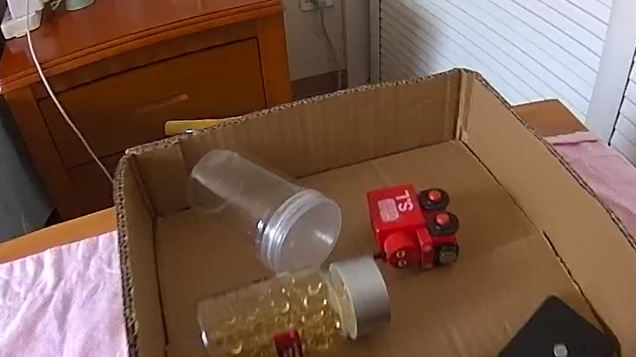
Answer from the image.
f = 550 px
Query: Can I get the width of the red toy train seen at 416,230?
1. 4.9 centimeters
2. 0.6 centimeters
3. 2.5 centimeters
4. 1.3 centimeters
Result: 1
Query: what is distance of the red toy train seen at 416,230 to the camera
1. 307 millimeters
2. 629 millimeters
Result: 1
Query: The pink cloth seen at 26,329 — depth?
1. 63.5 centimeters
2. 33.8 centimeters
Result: 2
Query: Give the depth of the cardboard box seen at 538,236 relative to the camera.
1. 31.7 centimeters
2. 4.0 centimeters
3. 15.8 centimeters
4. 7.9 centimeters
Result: 1
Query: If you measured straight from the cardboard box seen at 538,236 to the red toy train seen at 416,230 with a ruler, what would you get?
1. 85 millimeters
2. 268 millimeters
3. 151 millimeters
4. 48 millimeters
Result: 1
